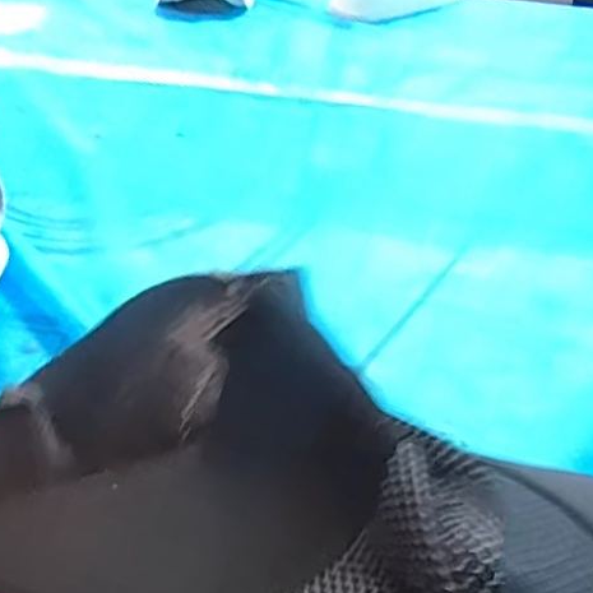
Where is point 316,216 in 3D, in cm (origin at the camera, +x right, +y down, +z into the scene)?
(2.2, -8.8, 83.8)

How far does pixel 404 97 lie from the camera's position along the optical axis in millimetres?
1069

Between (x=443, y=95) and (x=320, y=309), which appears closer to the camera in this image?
(x=320, y=309)

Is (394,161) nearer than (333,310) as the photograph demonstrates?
No

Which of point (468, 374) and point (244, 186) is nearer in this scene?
point (468, 374)

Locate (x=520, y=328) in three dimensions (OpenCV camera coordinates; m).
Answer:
(0.197, 0.028, 0.671)

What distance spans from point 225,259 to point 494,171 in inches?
14.07

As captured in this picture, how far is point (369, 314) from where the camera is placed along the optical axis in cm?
69.1

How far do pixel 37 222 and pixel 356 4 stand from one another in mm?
762

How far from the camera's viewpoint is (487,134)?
986 mm

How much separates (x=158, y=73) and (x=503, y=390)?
702mm

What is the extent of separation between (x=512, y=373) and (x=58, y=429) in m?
0.421

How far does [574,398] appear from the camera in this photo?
616 millimetres

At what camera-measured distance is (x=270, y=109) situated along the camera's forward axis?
101.1 cm

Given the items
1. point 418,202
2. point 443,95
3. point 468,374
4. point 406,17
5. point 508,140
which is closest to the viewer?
point 468,374

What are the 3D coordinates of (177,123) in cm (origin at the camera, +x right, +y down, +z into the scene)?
(-14.8, -21.6, 95.4)

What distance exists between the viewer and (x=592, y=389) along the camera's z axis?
0.622m

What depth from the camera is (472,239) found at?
0.797m

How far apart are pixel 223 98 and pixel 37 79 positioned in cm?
24.9

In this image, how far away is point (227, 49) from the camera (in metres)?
1.153

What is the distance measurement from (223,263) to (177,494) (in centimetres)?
54.2

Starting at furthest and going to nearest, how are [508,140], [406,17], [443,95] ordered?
1. [406,17]
2. [443,95]
3. [508,140]

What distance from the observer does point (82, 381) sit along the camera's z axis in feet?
1.071
